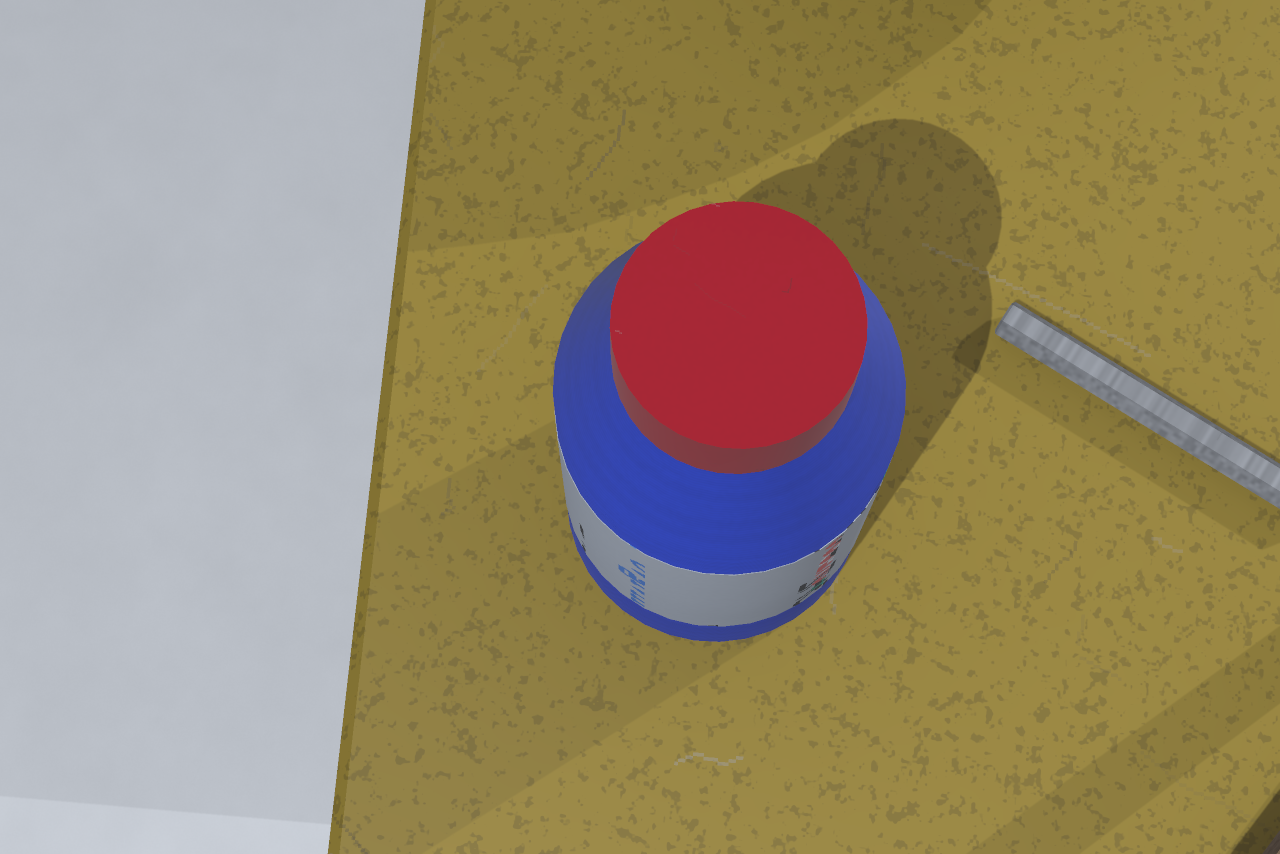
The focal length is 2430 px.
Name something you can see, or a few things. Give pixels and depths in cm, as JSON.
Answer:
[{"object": "bottle", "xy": [725, 420], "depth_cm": 28.0}]

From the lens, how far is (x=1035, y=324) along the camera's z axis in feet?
1.231

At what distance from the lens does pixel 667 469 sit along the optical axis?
29.5cm

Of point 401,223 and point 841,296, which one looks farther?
point 401,223

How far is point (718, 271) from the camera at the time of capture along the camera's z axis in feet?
0.932

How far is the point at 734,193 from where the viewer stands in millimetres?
386

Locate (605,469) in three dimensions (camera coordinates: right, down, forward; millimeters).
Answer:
(-4, 5, 303)

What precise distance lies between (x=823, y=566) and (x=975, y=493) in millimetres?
49

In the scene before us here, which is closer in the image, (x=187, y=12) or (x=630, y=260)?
(x=630, y=260)

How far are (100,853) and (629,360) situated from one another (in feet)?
3.084

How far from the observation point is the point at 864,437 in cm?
30.1

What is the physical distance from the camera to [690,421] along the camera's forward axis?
0.280m

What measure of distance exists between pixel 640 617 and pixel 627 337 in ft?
0.302

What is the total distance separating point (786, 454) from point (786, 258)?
0.023m

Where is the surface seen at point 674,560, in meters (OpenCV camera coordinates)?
(0.004, 0.017, 0.311)

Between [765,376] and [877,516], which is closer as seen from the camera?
[765,376]

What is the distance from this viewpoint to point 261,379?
1217 mm

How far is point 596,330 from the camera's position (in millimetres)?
302
